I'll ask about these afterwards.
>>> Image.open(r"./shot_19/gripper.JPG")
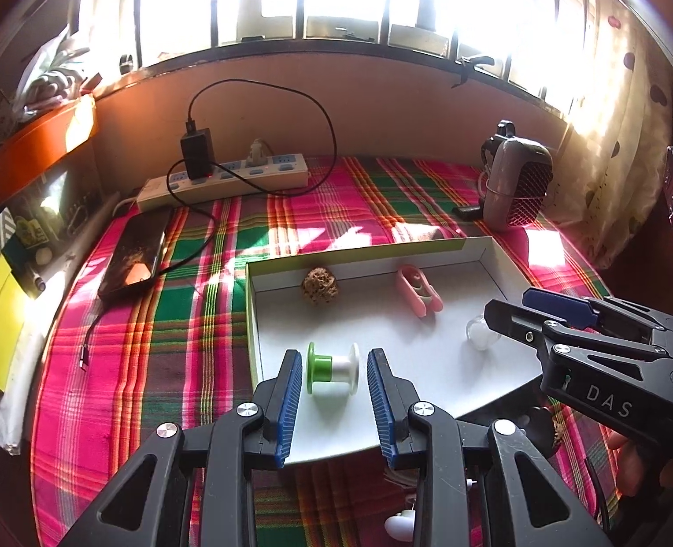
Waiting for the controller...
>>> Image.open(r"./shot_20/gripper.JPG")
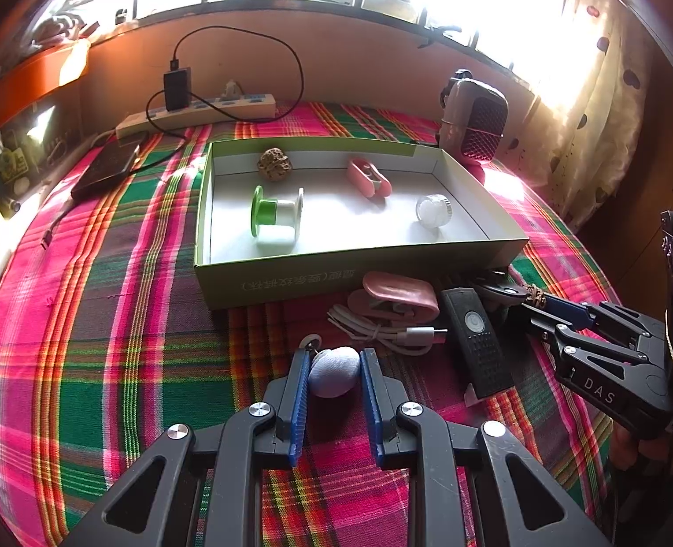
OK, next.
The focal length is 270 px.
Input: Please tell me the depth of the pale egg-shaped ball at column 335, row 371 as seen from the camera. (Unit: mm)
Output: Depth: 103 mm.
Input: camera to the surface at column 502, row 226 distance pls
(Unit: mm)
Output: About 211 mm from the camera.
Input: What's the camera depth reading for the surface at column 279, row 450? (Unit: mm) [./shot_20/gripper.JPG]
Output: 61 mm, roughly.
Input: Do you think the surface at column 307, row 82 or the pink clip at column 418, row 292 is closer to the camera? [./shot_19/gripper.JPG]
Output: Closer: the pink clip at column 418, row 292
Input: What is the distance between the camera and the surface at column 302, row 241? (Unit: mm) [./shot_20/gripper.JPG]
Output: 180 mm or so.
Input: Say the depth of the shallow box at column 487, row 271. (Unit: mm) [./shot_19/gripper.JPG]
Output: Roughly 261 mm from the viewpoint.
